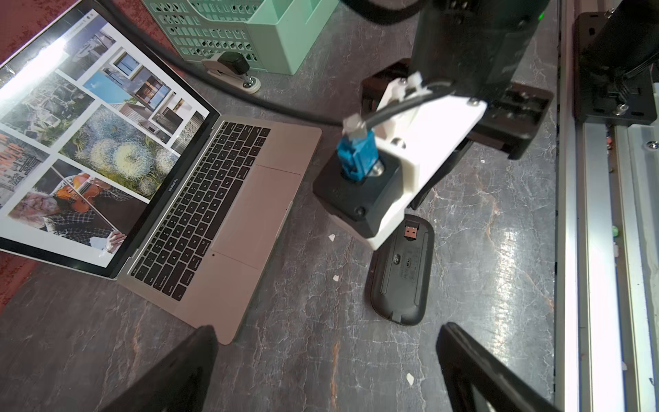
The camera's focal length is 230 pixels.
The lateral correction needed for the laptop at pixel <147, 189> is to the left.
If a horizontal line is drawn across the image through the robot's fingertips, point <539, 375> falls below it.
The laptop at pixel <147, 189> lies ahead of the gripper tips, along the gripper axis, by 27.1 centimeters.
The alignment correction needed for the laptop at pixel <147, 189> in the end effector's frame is 28.1 centimeters left and 5.7 centimeters down.
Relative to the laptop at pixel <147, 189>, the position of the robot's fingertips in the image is lower.
